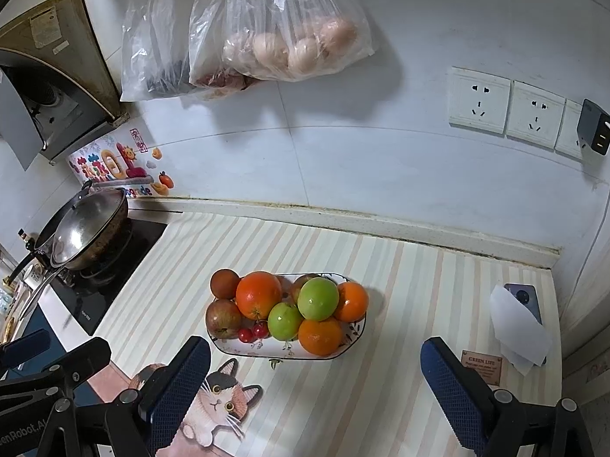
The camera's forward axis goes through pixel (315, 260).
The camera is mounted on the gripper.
**Question:** Assuming the axes x right, y down, z forward, what is the location of the white tissue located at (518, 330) in cm relative to the camera?
**Answer:** 32.0, 10.5, 32.5

**Question:** Along the camera axes (x right, y down, z forward), how far is the lid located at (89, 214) from the camera in each direction? Give signed values in cm.
**Answer:** -60.5, -13.2, 52.9

